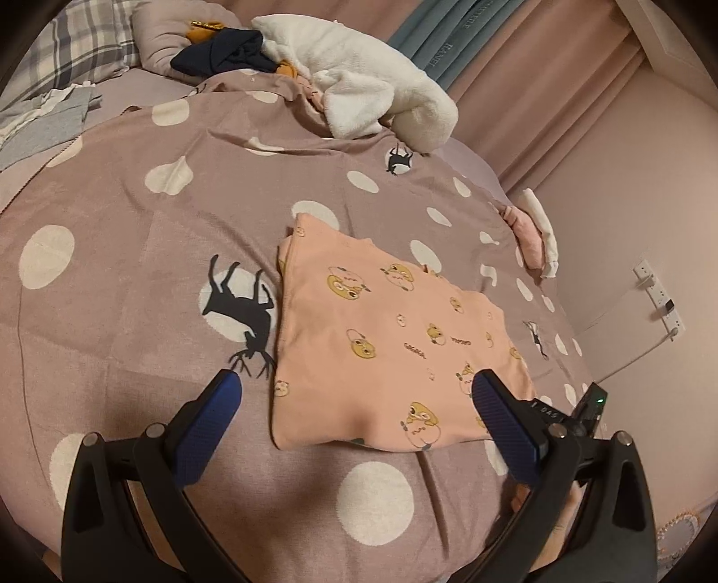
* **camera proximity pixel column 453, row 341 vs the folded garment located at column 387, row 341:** the folded garment located at column 387, row 341
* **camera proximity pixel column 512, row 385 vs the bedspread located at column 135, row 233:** the bedspread located at column 135, row 233
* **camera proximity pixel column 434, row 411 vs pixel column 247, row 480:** pixel column 247, row 480
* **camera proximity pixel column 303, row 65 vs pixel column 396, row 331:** pixel column 396, row 331
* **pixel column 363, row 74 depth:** 454 millimeters
